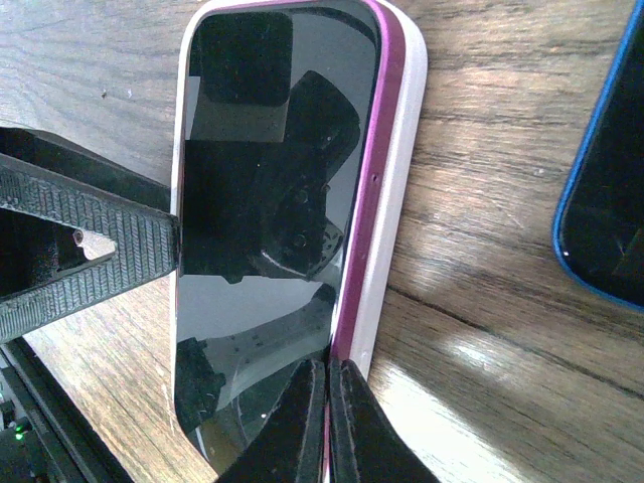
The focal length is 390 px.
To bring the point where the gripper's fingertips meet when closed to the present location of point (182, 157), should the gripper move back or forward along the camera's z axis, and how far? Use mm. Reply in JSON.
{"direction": "forward", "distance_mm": 25}

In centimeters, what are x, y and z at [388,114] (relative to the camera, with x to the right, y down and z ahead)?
(1.5, -2.7, 8.3)

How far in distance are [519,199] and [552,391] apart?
40mm

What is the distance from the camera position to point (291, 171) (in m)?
0.10

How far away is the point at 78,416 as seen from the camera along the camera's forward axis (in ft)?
1.01

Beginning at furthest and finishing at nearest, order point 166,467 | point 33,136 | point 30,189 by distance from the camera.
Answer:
point 166,467, point 33,136, point 30,189

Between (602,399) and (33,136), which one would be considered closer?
(602,399)

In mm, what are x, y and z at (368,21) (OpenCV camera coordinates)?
(10, -45, 80)

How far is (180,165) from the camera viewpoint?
0.398 ft

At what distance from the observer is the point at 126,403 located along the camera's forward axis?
0.722 ft

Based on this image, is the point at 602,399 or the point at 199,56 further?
the point at 199,56

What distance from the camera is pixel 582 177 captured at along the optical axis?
2.65 inches

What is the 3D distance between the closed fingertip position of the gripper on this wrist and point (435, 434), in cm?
3.1

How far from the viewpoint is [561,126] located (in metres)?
0.07

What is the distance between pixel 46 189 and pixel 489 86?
0.340 feet

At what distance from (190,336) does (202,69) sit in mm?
84

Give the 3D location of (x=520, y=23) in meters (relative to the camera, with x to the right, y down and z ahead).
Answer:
(0.039, -0.042, 0.075)

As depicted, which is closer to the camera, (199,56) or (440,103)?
(440,103)

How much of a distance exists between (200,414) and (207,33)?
0.12 m

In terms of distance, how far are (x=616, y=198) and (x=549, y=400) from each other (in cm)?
4.4

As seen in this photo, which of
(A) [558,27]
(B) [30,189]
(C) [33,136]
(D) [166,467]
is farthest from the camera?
(D) [166,467]

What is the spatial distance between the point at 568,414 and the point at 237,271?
0.09 m

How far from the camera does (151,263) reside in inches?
4.05

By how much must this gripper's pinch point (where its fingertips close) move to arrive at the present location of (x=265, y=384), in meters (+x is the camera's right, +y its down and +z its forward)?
(-0.017, 0.007, 0.017)

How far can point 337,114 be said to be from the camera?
0.09m

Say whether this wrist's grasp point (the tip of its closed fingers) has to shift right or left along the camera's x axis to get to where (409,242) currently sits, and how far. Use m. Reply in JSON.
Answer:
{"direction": "right", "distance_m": 0.020}

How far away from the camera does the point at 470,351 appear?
9.0 cm
